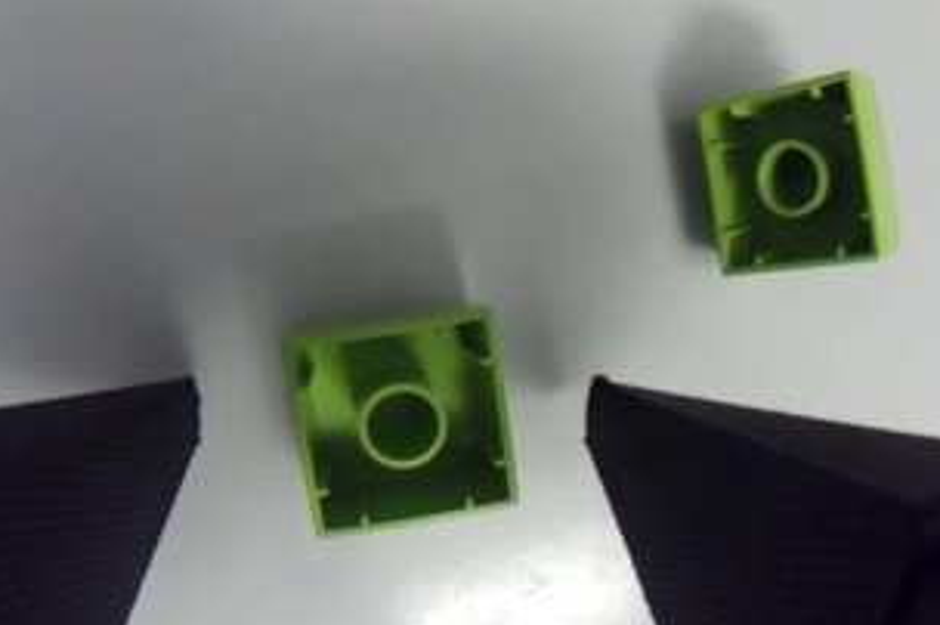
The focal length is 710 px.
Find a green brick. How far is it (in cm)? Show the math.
Position in the image: (391, 379)
Edges: (384, 321), (417, 519)
Size in the image = √((417 - 384)² + (519 - 321)²) = 201 px
Actual size ≈ 3.2 cm
Depth = focal length · actual size / size in the image = 710 · 3.2 / 201 = 11.3 cm
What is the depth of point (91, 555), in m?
0.071
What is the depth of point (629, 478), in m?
0.092
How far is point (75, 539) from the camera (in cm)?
6.7
